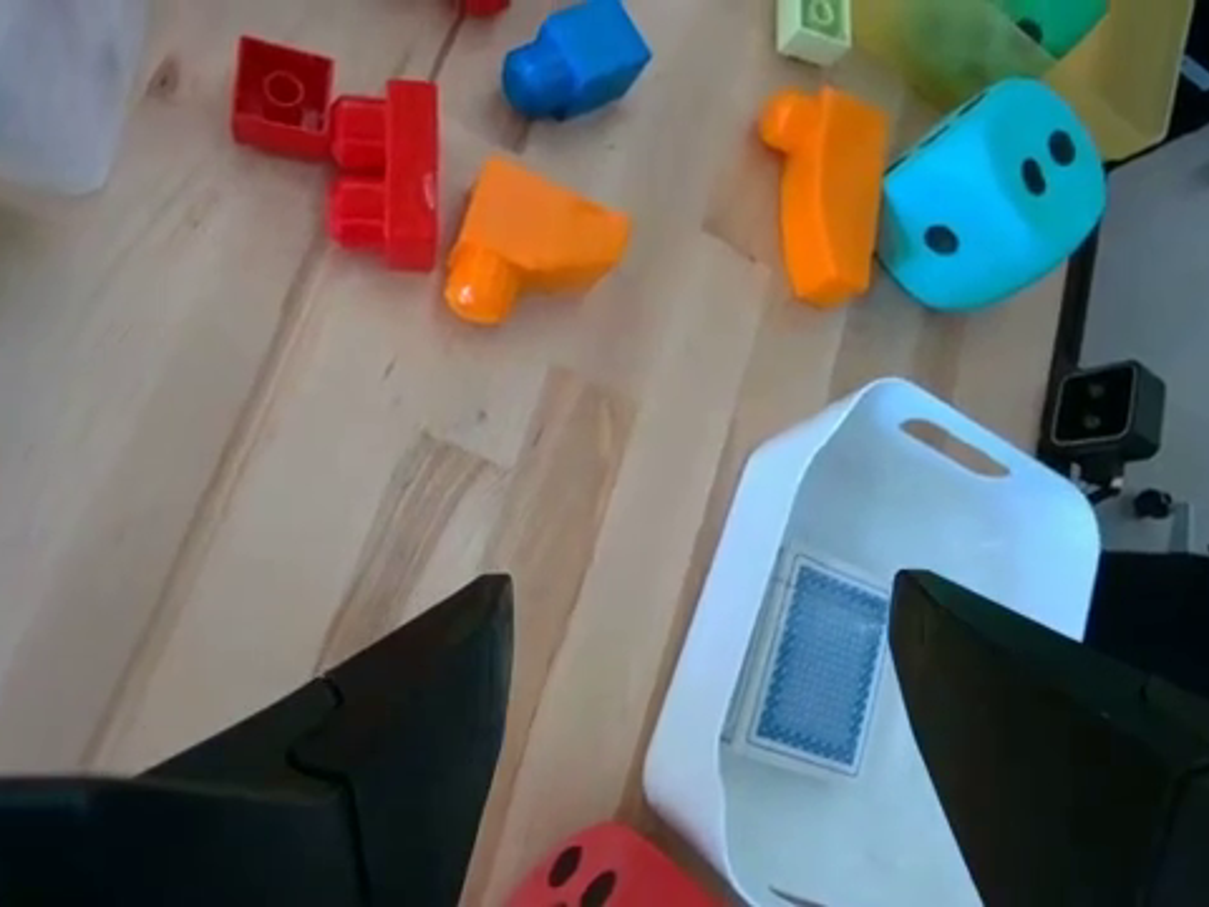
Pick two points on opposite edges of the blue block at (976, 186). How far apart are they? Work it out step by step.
Real span ≈ 8.3 cm
Edges: (930, 134), (1051, 270)
Apparent span = √((1051 − 930)² + (270 − 134)²) = 182 px
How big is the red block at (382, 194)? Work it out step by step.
Real span ≈ 5.6 cm
Edges: (382, 99), (382, 250)
Apparent span = 250 − 99 = 151 px
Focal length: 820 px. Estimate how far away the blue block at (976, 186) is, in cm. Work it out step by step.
Depth = focal length × real span ÷ apparent span = 820 × 8.3 ÷ 182 = 37.4 cm
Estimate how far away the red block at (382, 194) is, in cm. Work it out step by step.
Depth = focal length × real span ÷ apparent span = 820 × 5.6 ÷ 151 = 30.4 cm
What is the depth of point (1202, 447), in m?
1.98
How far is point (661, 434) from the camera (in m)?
0.36
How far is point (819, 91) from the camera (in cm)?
39.0
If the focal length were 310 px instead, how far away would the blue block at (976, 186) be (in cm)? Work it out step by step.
Depth = focal length × real span ÷ apparent span = 310 × 8.3 ÷ 182 = 14.1 cm
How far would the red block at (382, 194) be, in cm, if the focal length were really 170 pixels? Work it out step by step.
Depth = focal length × real span ÷ apparent span = 170 × 5.6 ÷ 151 = 6.3 cm
